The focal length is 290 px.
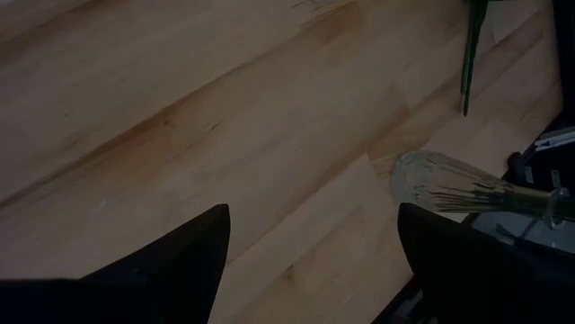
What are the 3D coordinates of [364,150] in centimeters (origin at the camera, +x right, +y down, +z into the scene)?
(8.2, -1.5, 31.7)

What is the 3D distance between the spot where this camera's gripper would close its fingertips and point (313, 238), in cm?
20.0

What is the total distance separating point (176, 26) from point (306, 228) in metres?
0.211

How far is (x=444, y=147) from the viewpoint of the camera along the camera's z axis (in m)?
0.382

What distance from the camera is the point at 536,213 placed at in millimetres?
232

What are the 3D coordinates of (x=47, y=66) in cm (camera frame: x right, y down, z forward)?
(-15.4, -6.3, 18.3)

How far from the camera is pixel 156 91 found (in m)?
0.214

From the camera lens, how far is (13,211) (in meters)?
0.186

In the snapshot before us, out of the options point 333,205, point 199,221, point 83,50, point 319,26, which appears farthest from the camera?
point 333,205

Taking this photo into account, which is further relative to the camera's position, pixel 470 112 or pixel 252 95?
pixel 470 112

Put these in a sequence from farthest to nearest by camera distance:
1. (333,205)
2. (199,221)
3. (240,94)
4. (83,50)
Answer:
(333,205)
(240,94)
(83,50)
(199,221)

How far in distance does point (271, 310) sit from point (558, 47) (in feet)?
2.031

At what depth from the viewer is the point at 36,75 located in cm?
18.1

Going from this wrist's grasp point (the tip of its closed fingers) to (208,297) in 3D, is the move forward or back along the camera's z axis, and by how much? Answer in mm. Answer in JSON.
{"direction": "back", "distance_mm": 25}

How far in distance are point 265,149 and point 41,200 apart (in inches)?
6.46

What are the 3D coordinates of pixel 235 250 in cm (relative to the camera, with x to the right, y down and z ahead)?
(-4.8, 7.7, 26.3)

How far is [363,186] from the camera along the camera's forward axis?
32.3 cm

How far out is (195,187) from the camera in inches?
9.35

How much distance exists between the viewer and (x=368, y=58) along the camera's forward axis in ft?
0.992

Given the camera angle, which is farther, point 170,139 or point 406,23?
point 406,23

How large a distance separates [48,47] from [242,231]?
0.628 feet

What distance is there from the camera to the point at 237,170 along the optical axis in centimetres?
25.3

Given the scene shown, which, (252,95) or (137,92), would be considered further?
(252,95)

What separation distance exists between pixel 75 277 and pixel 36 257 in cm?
2.8

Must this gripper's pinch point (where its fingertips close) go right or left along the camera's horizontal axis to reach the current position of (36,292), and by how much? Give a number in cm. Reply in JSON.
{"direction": "left", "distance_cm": 4.1}

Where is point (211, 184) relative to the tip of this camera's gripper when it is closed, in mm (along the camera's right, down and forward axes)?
(-75, -3, 134)

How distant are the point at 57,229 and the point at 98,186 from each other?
3.8 centimetres
